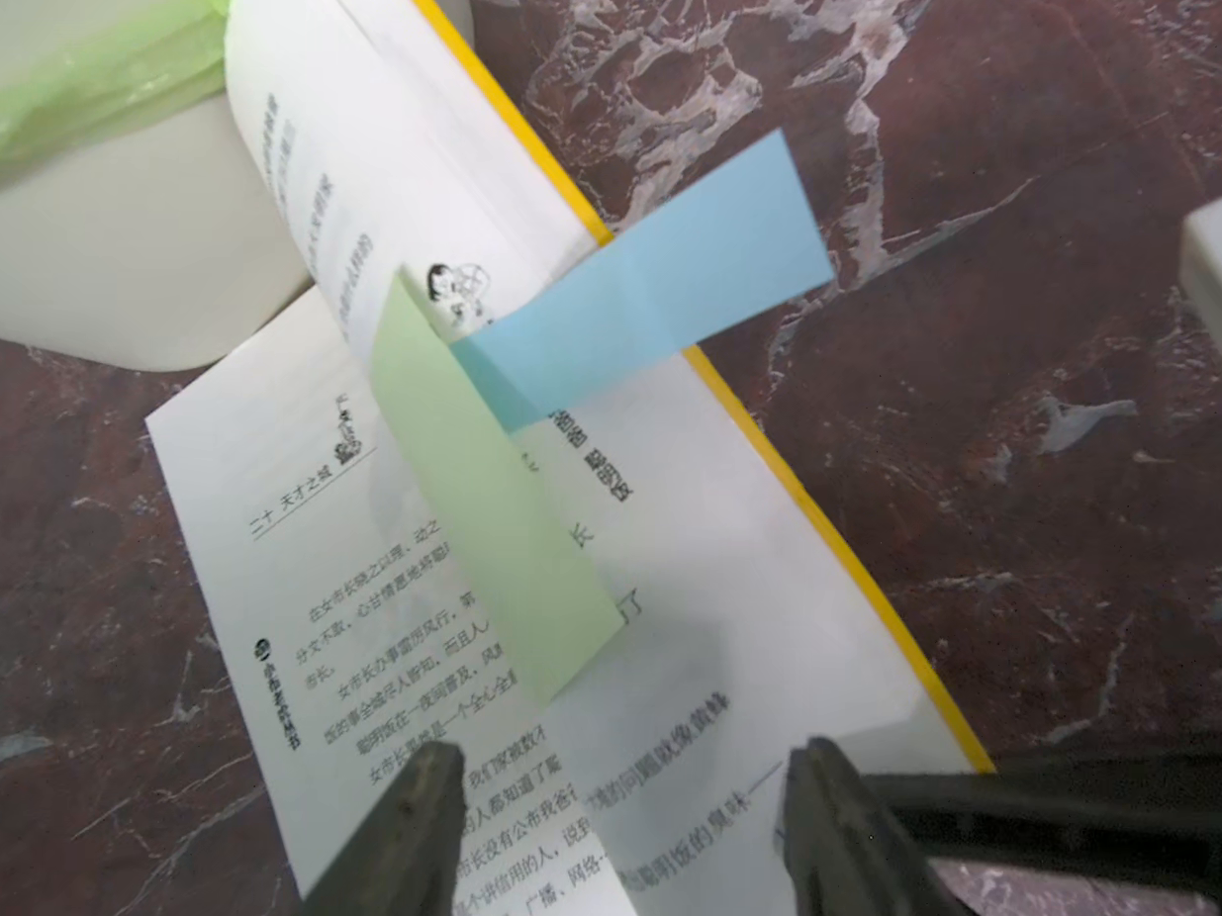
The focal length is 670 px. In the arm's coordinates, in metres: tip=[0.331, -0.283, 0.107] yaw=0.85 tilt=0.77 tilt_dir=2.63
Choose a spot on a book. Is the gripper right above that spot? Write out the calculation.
Book: pixel (619, 864)
Going straight down, the gripper lands at: (653, 724)
Offset right in the picture ≈ -0.008 m
Offset up in the picture ≈ -0.026 m
Picture right, in the arm's axes = (cos(yaw), sin(yaw)) = (cos(0.85), sin(0.85)) = (0.660, 0.751)
Picture up, in the arm's axes = (-sin(yaw), cos(yaw)) = (-0.751, 0.660)
Move = offset right × picture right + offset up × picture up = -0.008 × (0.660, 0.751) + (-0.026) × (-0.751, 0.660) = (0.014, -0.023) m
Goal = tip + move = (0.331, -0.283) + (0.014, -0.023) = (0.345, -0.306) m
Length of the move = √(0.014² + (-0.023)²) = 0.027 m
Lined up (within 0.02 m)? 0.027 ≥ 0.02, so no
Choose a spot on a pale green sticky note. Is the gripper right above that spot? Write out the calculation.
Pale green sticky note: pixel (527, 567)
Going straight down, the gripper lands at: (653, 724)
Offset right in the picture ≈ -0.023 m
Offset up in the picture ≈ 0.026 m
Picture right, in the arm's axes = (cos(yaw), sin(yaw)) = (cos(0.85), sin(0.85)) = (0.660, 0.751)
Picture up, in the arm's axes = (-sin(yaw), cos(yaw)) = (-0.751, 0.660)
Move = offset right × picture right + offset up × picture up = -0.023 × (0.660, 0.751) + 0.026 × (-0.751, 0.660) = (-0.035, 0.000) m
Goal = tip + move = (0.331, -0.283) + (-0.035, 0.000) = (0.296, -0.283) m
Length of the move = √((-0.035)² + 0.000²) = 0.035 m
Lined up (within 0.02 m)? 0.035 ≥ 0.02, so no
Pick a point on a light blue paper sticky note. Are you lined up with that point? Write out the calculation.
Light blue paper sticky note: pixel (725, 249)
Going straight down, the gripper lands at: (653, 724)
Offset right in the picture ≈ 0.019 m
Offset up in the picture ≈ 0.065 m
Picture right, in the arm's axes = (cos(yaw), sin(yaw)) = (cos(0.85), sin(0.85)) = (0.660, 0.751)
Picture up, in the arm's axes = (-sin(yaw), cos(yaw)) = (-0.751, 0.660)
Move = offset right × picture right + offset up × picture up = 0.019 × (0.660, 0.751) + 0.065 × (-0.751, 0.660) = (-0.036, 0.057) m
Goal = tip + move = (0.331, -0.283) + (-0.036, 0.057) = (0.295, -0.226) m
Length of the move = √((-0.036)² + 0.057²) = 0.067 m
Lined up (within 0.02 m)? 0.067 ≥ 0.02, so no
